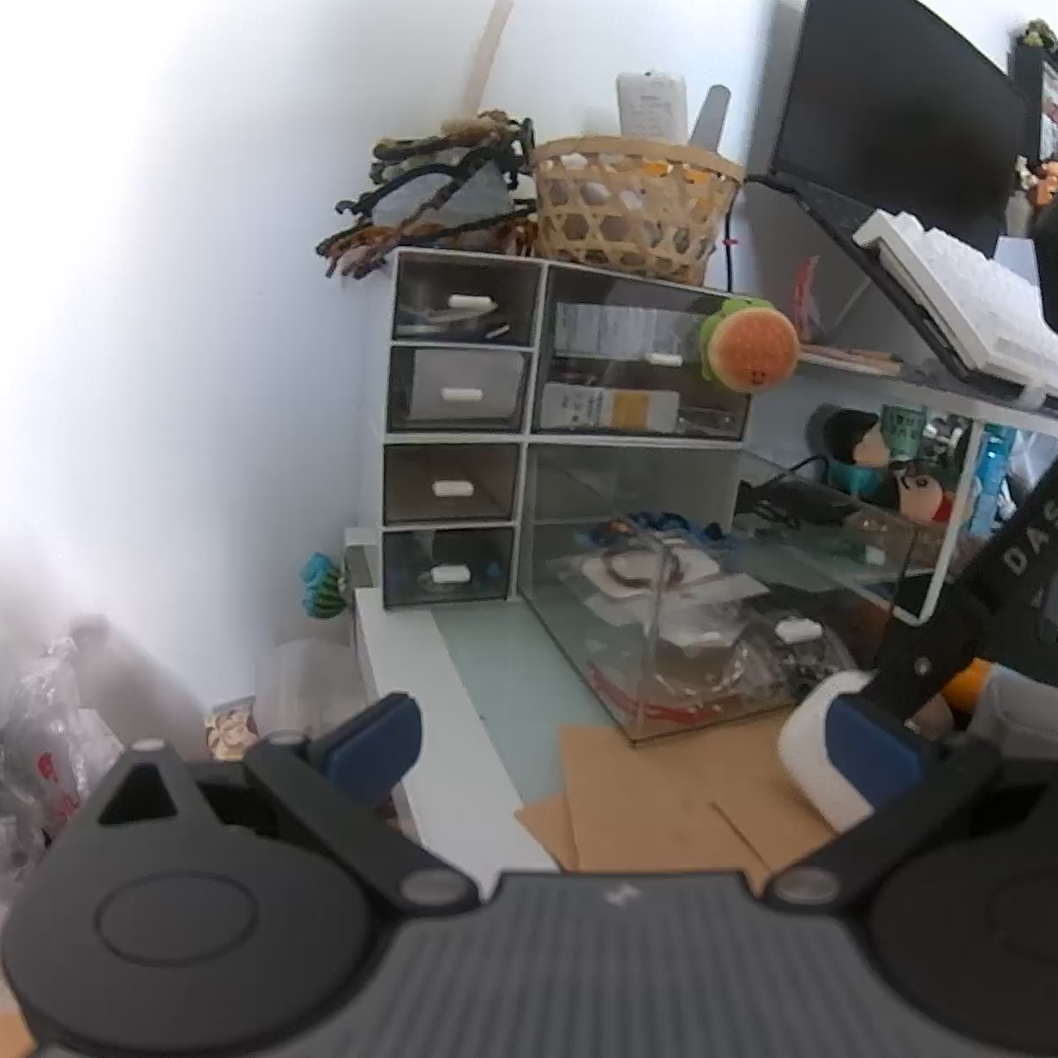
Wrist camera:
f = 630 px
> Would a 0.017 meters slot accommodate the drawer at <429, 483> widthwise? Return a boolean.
False
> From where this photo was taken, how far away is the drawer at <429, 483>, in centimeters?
30.6 centimeters.
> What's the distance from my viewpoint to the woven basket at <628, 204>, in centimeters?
27.9 centimeters.
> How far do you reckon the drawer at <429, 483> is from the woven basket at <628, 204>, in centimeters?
17.1 centimeters.
